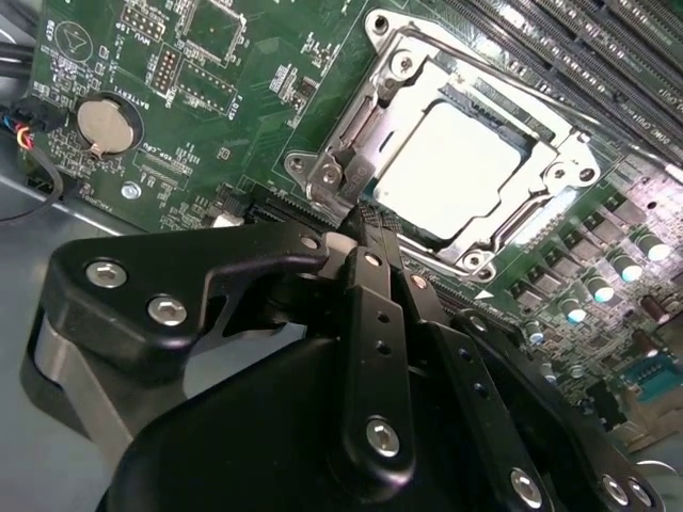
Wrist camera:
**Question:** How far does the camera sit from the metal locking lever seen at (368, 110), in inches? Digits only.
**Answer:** 5.6

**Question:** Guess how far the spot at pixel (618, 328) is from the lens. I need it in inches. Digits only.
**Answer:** 7.9

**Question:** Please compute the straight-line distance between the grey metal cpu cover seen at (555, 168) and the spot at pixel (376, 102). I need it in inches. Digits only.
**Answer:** 2.7

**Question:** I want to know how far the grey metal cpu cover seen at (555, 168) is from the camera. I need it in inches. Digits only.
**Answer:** 5.9

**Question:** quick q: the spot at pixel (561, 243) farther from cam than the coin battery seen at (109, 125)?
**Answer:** Yes.

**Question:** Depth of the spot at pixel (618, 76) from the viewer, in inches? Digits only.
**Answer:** 5.4

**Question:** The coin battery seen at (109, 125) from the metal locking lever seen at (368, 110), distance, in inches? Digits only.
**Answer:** 3.7

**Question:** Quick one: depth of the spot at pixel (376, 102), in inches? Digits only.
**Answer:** 5.6

